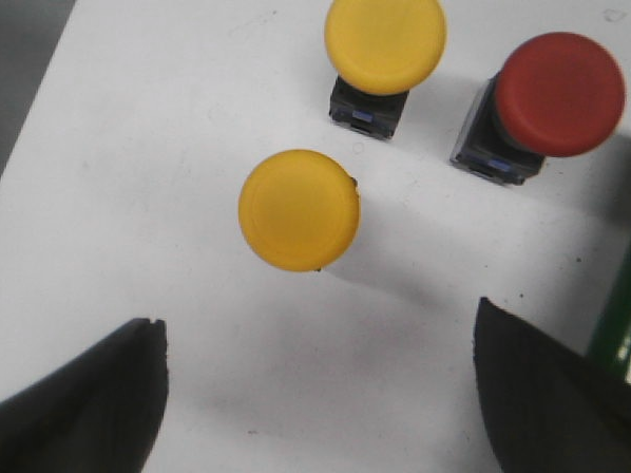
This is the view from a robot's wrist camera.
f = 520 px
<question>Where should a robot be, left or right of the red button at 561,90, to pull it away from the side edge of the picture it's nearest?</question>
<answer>Left</answer>
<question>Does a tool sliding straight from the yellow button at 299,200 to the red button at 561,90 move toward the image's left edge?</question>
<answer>No</answer>
